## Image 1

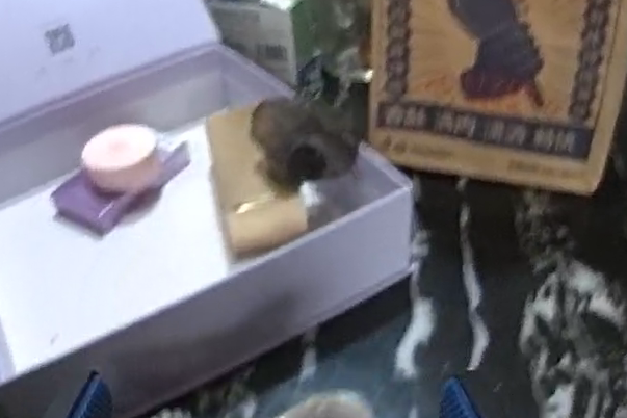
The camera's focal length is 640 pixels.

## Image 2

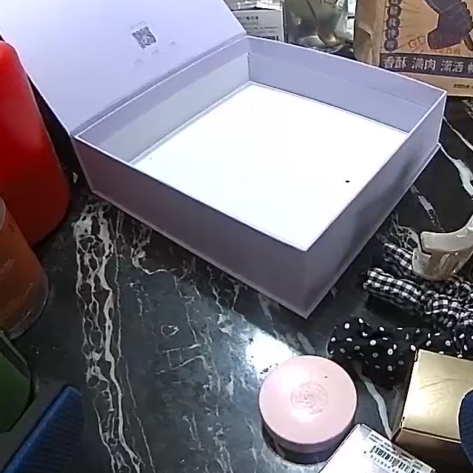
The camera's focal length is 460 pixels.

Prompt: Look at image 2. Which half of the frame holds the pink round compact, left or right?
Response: right

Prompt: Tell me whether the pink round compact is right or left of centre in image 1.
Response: left

